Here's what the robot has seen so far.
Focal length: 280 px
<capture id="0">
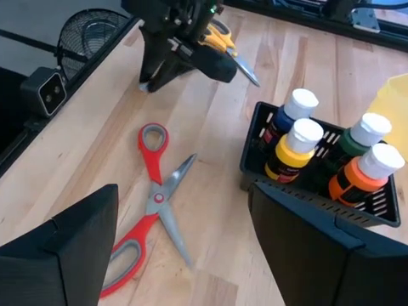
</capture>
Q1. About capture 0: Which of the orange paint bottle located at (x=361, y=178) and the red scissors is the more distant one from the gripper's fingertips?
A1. orange paint bottle

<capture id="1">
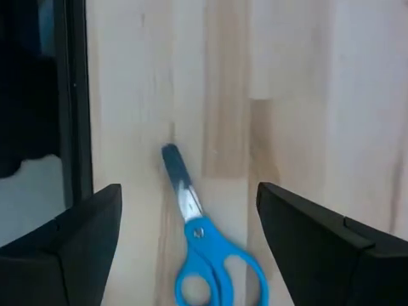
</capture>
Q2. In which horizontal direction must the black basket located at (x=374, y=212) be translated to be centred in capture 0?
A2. left

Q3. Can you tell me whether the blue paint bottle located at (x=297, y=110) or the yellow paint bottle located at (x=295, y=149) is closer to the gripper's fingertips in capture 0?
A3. yellow paint bottle

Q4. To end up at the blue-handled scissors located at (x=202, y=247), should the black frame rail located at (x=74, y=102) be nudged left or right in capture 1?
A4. right

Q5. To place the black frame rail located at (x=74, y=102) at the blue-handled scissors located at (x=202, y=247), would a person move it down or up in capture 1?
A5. down

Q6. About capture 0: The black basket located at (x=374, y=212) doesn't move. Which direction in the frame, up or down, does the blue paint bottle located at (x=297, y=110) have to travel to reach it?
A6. down

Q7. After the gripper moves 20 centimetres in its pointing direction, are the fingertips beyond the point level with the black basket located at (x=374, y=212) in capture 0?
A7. Yes

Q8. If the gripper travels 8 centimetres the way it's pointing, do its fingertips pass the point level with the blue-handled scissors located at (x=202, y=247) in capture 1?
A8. Yes

